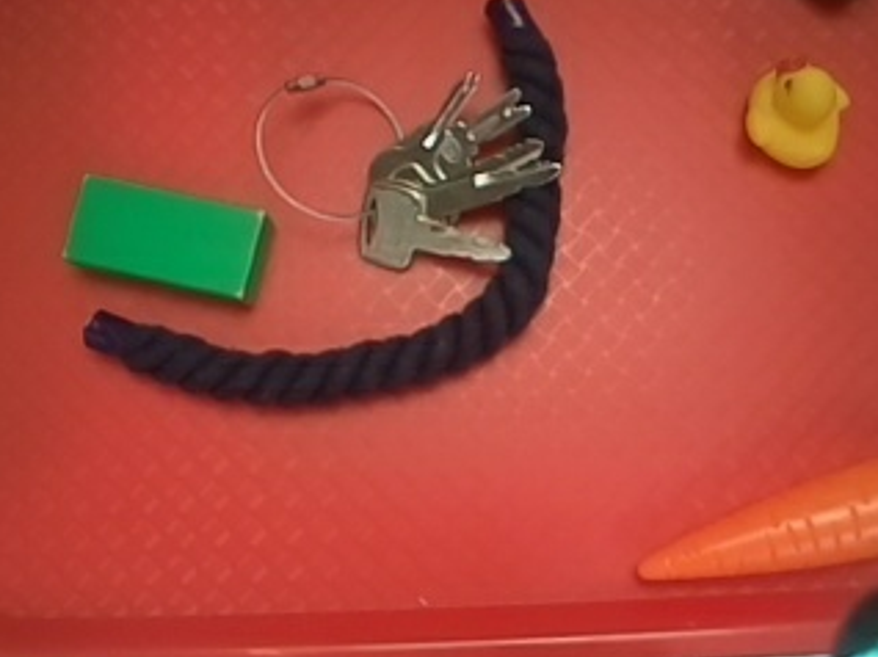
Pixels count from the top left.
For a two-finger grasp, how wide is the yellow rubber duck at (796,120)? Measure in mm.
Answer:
32 mm or so.
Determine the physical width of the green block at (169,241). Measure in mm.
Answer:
I'd say 30 mm.
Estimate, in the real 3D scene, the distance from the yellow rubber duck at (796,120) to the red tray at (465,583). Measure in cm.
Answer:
Roughly 18.5 cm.
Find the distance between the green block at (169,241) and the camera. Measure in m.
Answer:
The depth is 0.289 m.
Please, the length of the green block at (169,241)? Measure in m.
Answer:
Around 0.064 m long.
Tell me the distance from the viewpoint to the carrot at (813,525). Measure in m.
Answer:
Around 0.278 m.
